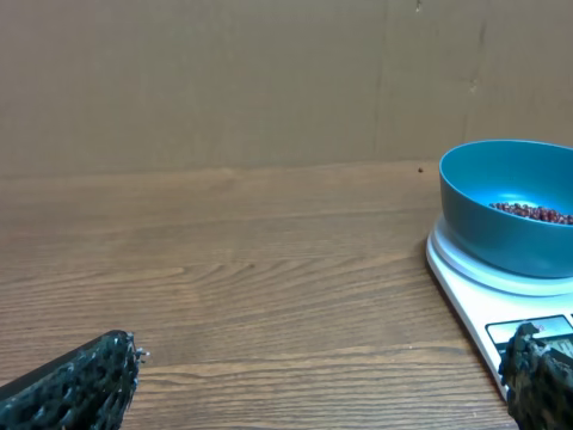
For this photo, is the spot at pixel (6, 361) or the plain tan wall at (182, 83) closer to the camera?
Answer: the spot at pixel (6, 361)
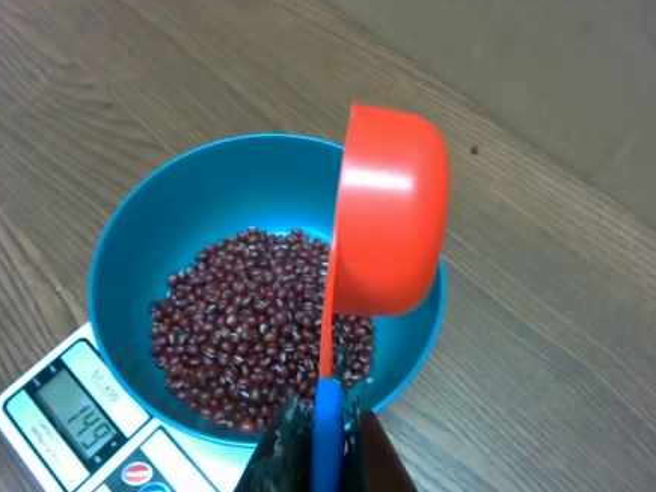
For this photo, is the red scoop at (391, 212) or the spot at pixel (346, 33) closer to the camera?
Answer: the red scoop at (391, 212)
